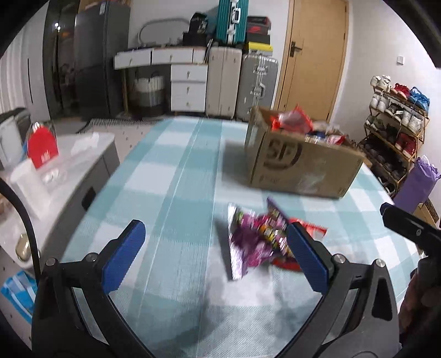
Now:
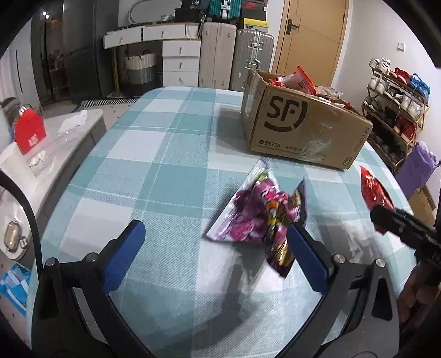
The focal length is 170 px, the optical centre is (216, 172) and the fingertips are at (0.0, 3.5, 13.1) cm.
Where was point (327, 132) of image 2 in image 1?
[321, 167]
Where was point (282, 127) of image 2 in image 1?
[279, 165]
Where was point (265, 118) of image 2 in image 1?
[265, 158]
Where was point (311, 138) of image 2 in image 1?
[307, 174]
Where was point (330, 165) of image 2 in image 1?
[325, 195]
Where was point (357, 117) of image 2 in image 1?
[349, 151]
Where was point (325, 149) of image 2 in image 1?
[319, 182]
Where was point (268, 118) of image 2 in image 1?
[267, 159]
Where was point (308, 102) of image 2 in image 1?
[302, 144]
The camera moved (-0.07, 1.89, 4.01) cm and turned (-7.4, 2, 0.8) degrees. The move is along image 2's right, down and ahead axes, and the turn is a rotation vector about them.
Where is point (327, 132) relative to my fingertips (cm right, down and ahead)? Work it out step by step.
In image 1: (321, 167)
Lens distortion: too large to triangulate
Estimated depth ~ 22.3 cm
Right of the camera ~ 17.8 cm
Down from the camera ~ -6.5 cm
From the fingertips = (right, down, depth) - fingertips = (17.8, -6.5, 22.3) - (0.0, 3.5, 13.1) = (17.8, -10.0, 9.2) cm
If I closed now, would that point be between the fingertips? no
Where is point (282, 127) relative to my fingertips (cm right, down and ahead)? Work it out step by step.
In image 1: (279, 165)
Lens distortion: too large to triangulate
Estimated depth ~ 23.7 cm
Right of the camera ~ 10.0 cm
Down from the camera ~ -6.9 cm
From the fingertips = (right, down, depth) - fingertips = (10.0, -6.9, 23.7) - (0.0, 3.5, 13.1) = (10.0, -10.4, 10.6) cm
If I closed now, would that point be between the fingertips? no
